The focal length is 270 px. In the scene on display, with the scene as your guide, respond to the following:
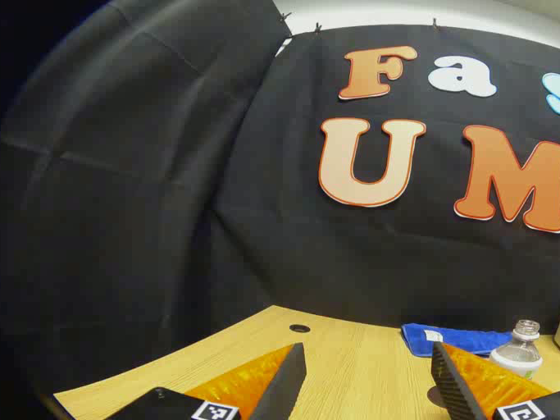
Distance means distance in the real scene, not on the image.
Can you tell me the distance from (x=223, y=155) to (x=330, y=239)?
497 mm

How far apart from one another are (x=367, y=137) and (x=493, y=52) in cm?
70.0

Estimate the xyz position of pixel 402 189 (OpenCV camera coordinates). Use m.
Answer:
(0.337, -0.072, 0.674)

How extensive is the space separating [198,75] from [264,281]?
806 millimetres

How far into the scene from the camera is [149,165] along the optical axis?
66.5 cm

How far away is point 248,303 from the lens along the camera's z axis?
0.85 metres

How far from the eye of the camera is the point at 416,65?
73.5cm

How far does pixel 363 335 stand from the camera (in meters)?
0.59

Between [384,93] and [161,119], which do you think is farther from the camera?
[384,93]

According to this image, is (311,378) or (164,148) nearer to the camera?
(311,378)

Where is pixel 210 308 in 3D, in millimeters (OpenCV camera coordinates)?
(-277, 383, 878)

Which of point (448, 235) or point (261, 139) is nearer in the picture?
point (448, 235)

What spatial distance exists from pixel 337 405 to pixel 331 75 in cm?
111.7

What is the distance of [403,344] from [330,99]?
918mm

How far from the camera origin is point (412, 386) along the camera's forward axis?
323 millimetres

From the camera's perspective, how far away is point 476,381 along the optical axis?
0.221 ft

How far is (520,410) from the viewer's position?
0.03 meters

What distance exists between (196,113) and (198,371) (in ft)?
2.52

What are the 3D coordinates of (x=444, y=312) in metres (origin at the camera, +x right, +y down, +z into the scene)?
(0.453, 0.335, 0.585)

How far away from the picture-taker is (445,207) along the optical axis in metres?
0.61

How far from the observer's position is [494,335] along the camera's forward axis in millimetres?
456
